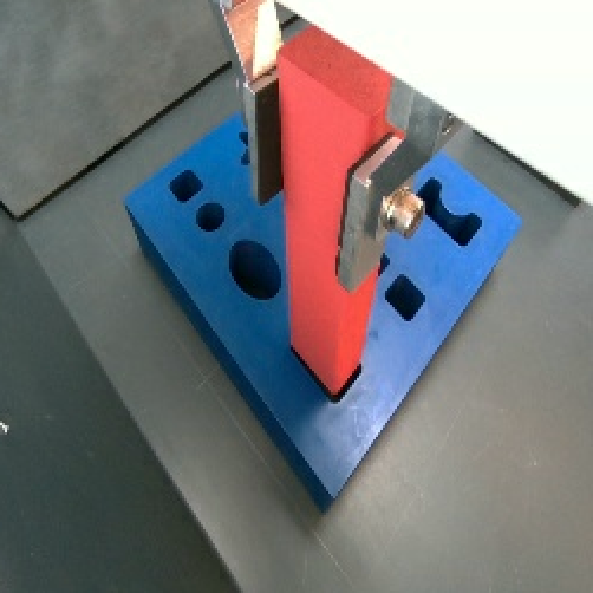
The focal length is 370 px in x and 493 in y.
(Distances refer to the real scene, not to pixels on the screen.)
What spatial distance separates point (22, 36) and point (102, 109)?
0.07 metres

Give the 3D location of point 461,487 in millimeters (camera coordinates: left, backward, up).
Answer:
(-118, -264, -102)

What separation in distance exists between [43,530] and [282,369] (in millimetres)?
138

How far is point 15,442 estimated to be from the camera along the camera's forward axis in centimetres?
15.6

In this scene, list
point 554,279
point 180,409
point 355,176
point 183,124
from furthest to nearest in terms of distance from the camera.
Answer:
1. point 183,124
2. point 554,279
3. point 180,409
4. point 355,176

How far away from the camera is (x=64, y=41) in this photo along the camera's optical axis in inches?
13.42

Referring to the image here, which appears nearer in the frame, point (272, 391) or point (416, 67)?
point (416, 67)

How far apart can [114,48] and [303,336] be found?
313 millimetres

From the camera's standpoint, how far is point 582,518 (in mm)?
260

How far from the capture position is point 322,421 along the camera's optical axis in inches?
8.93

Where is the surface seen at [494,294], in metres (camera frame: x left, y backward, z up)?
(-0.177, -0.332, 0.001)

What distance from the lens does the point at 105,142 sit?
37.0cm

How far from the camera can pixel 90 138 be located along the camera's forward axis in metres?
0.36

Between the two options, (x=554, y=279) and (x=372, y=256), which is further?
(x=554, y=279)

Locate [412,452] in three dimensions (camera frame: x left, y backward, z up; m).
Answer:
(-0.085, -0.272, -0.086)

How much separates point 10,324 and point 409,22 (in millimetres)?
245

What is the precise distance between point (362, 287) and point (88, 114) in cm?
32.6

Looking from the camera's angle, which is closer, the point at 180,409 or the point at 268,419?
the point at 268,419

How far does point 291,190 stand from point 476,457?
8.45 inches

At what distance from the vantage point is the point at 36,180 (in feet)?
1.11

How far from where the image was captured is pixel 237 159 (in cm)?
31.2

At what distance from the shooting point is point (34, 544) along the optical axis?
12.9 cm

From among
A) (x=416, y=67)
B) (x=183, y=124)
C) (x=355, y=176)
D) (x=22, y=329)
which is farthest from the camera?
(x=183, y=124)
